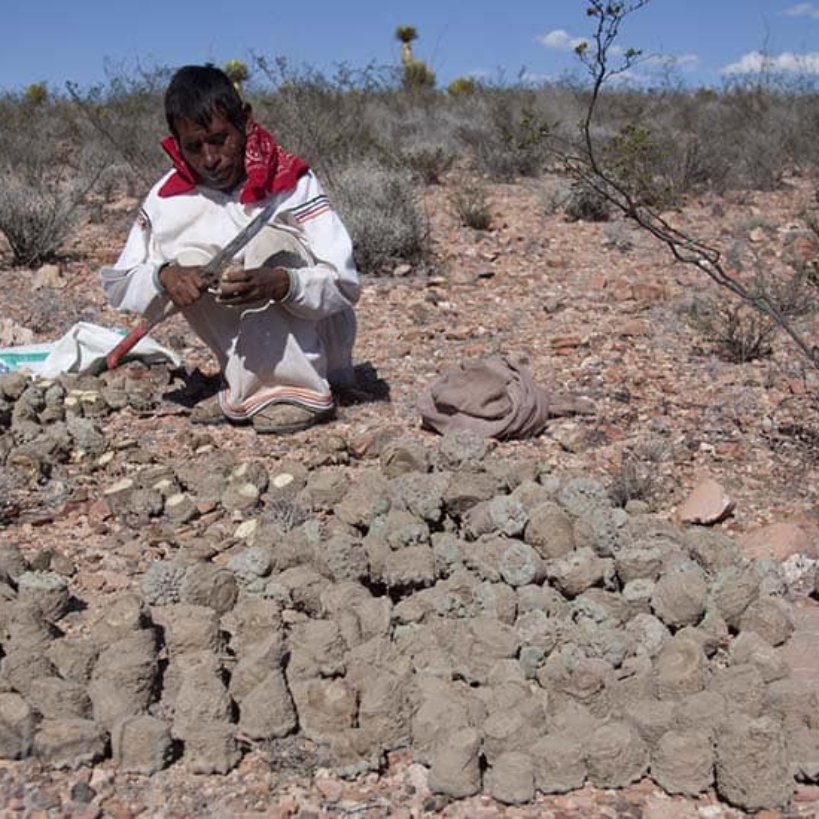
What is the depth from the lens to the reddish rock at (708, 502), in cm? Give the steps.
Edges: (677, 506), (733, 506)
Actual size across the view ≈ 16.8 cm
Size in pixels = 733 - 677 = 56 px
Focal length ≈ 1010 px
Distance = focal length * actual size / size in pixels = 1010 * 16.8 / 56 = 303.0 cm
